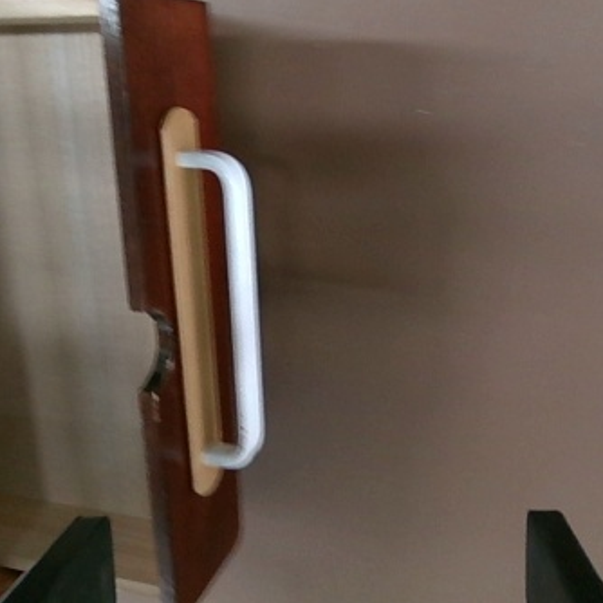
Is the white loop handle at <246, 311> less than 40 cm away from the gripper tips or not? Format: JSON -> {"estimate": true}
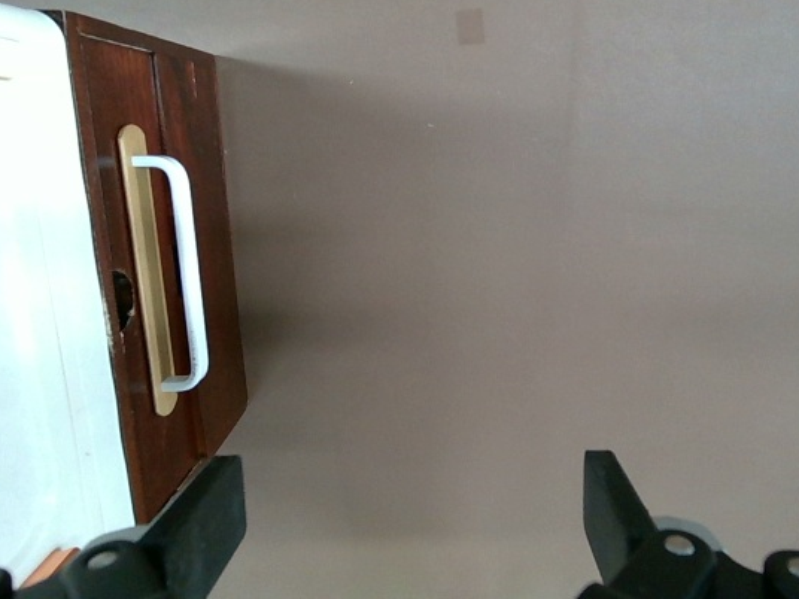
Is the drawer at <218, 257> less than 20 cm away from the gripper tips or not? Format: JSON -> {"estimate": false}
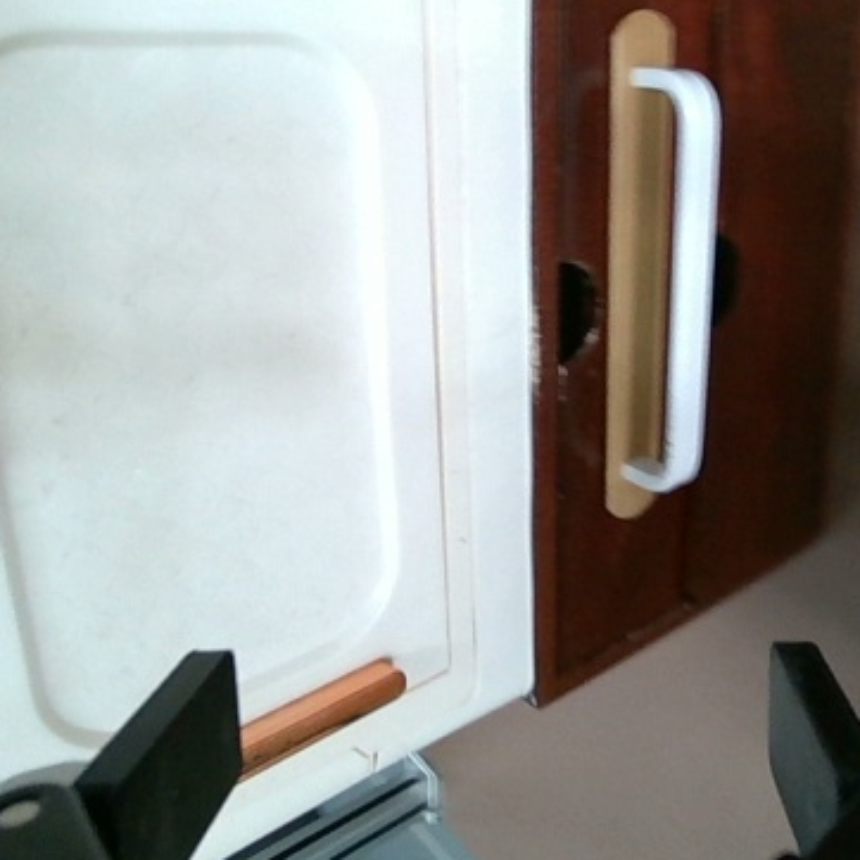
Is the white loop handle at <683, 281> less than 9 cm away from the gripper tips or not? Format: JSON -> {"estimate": false}
